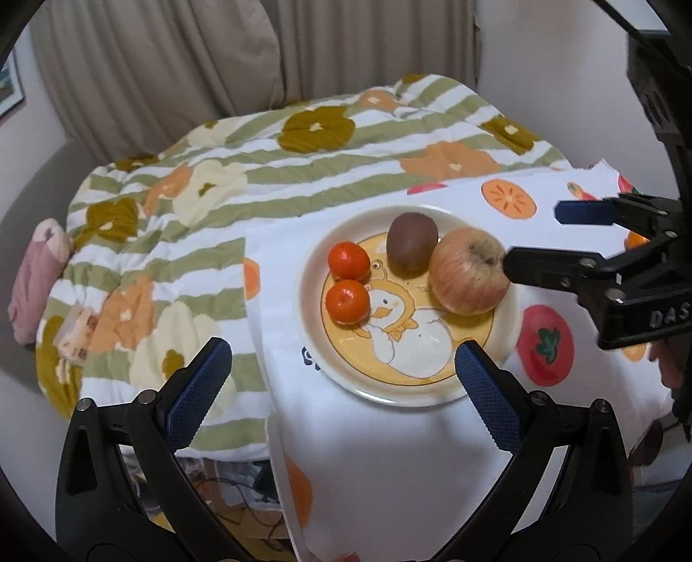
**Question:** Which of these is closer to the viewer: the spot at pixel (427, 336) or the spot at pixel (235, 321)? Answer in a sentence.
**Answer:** Of the spot at pixel (235, 321) and the spot at pixel (427, 336), the one nearer the lens is the spot at pixel (427, 336).

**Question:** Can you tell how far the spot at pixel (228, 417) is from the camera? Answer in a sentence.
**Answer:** The spot at pixel (228, 417) has a depth from the camera of 0.419 metres.

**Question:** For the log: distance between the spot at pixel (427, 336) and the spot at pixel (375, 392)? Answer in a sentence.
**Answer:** Measured point to point, the spot at pixel (427, 336) and the spot at pixel (375, 392) are 0.073 metres apart.

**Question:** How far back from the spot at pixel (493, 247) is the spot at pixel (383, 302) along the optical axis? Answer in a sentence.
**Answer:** From the viewpoint, the spot at pixel (383, 302) is farther than the spot at pixel (493, 247) by approximately 0.051 metres.

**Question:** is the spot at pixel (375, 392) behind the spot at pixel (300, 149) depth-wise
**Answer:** no

